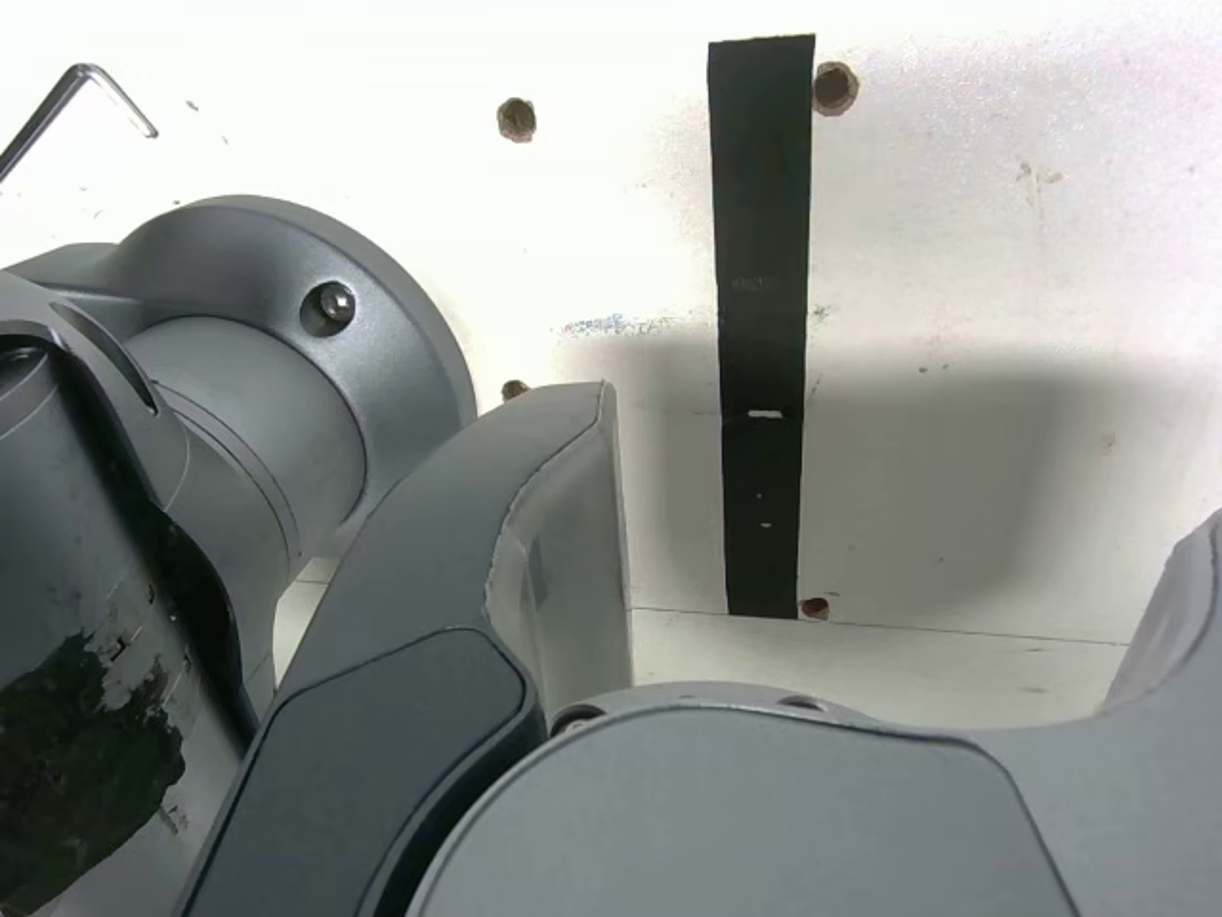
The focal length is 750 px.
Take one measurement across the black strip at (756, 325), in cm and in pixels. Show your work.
Physical span ~ 1.9 cm
Endpoints: (719, 325), (805, 327)
Span in the image = sqrt((805 - 719)**2 + (327 - 325)**2) = 86 px
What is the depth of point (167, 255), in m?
0.17
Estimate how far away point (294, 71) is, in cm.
16.1
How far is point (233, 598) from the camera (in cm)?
13.8
